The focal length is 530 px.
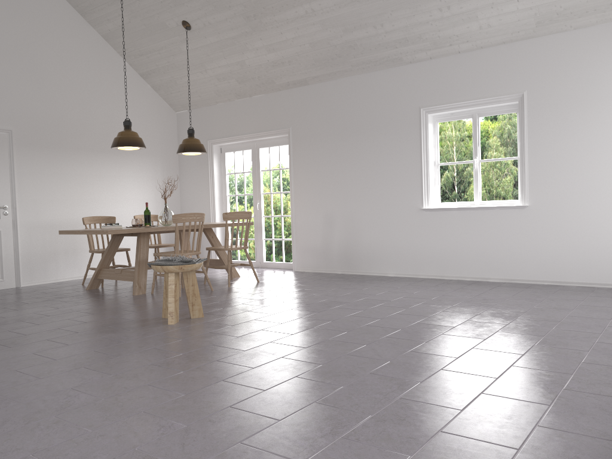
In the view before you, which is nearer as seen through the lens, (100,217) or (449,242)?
(449,242)

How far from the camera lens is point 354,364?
3.04 metres

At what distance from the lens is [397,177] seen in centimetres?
670

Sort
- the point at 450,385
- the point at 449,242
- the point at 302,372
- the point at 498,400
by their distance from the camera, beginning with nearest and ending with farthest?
the point at 498,400
the point at 450,385
the point at 302,372
the point at 449,242

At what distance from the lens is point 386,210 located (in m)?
6.81

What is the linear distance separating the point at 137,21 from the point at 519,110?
524 cm

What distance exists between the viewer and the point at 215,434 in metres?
2.14

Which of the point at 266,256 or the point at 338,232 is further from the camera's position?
the point at 266,256

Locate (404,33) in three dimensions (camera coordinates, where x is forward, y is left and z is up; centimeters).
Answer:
(614, -114, 228)

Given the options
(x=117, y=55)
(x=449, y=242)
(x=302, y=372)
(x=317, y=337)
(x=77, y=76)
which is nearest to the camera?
(x=302, y=372)

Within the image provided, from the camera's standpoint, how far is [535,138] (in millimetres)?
5703

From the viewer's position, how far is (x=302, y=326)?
13.4 ft

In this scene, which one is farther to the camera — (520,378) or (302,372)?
(302,372)

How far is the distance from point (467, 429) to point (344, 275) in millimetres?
4924

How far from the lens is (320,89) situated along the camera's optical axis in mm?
7324

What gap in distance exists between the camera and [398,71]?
6611mm

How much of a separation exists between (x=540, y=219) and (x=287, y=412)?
4361 mm

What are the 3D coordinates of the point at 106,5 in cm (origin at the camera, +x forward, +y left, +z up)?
(735, 276, 311)

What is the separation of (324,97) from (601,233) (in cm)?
383

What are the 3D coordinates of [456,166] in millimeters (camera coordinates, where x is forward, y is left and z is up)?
(6450, -1836, 767)

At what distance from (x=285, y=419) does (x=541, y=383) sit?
51.0 inches

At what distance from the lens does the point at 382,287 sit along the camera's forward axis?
5873 mm

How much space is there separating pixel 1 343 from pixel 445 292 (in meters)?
3.96
